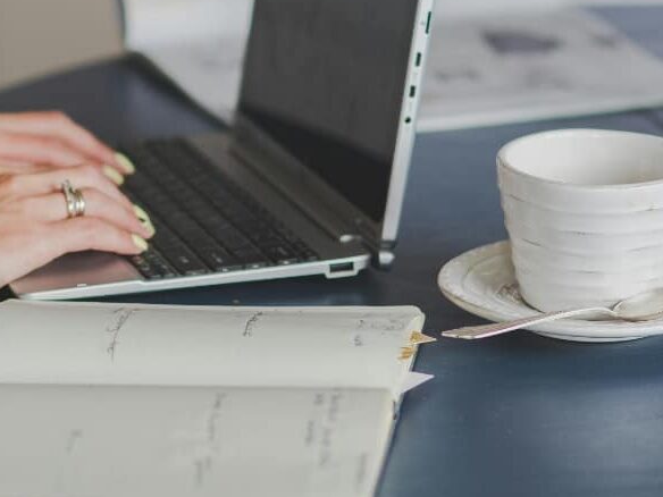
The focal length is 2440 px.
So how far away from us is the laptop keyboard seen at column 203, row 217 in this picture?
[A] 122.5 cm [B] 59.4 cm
A
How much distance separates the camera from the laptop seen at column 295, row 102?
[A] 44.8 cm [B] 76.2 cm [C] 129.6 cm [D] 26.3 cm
C
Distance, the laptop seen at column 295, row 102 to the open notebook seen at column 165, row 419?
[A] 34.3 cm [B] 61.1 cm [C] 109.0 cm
A
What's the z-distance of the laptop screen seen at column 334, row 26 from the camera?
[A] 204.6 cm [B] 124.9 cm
B
